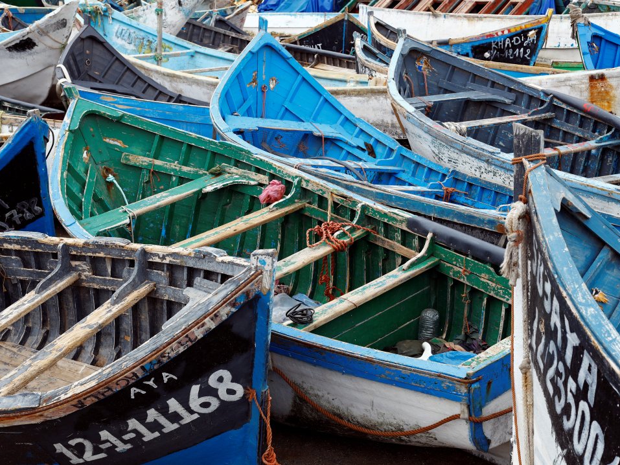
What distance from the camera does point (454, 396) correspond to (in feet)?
13.5

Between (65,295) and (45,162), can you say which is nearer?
(65,295)

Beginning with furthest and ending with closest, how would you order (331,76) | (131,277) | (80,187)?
1. (331,76)
2. (80,187)
3. (131,277)

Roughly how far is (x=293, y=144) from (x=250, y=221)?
8.42 ft

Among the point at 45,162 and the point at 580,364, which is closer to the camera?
the point at 580,364

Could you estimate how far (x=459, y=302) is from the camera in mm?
5323

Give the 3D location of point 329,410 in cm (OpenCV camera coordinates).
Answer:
(13, 122, 477)

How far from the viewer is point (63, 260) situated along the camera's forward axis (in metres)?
4.73

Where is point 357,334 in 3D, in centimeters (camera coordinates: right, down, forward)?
(35, 75, 512)

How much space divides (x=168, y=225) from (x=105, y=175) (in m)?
0.99

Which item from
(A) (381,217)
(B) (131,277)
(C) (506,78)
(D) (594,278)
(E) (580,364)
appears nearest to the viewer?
(E) (580,364)

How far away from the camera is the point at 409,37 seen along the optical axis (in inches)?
376

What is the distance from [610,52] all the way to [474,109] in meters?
2.74

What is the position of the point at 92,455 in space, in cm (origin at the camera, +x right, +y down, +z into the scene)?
(-121, 124, 387)

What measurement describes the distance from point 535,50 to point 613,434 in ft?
33.5

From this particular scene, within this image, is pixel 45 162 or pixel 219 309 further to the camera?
pixel 45 162

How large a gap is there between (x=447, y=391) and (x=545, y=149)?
181 inches

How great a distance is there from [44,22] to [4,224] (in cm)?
588

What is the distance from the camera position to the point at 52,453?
3.87 meters

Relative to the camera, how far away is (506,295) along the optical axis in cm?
490

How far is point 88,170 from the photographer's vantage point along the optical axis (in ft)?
23.3

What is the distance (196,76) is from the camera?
1071 cm

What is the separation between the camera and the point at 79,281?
4.78 m
